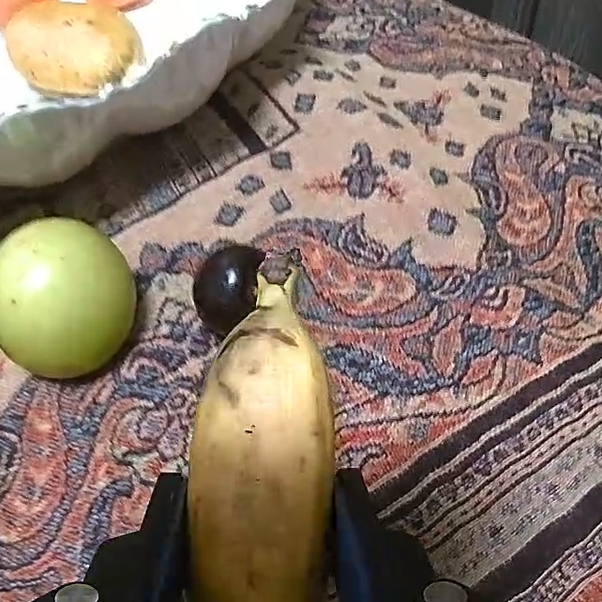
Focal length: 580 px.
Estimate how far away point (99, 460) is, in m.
0.167
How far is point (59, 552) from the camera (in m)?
0.153
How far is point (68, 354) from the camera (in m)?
0.162
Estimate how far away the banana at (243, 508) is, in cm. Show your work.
True size: about 2.7 cm
Edge pixels: (187, 506), (329, 512)
Size in pixels = sqrt((329 - 187)^2 + (512 - 506)^2) = 142 px
Depth = focal length * true size / size in pixels = 580 * 2.7 / 142 = 11.0 cm
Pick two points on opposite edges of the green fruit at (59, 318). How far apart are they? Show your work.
True size: about 4.7 cm
Edge pixels: (59, 218), (59, 378)
Size in pixels = 378 - 218 = 160 px
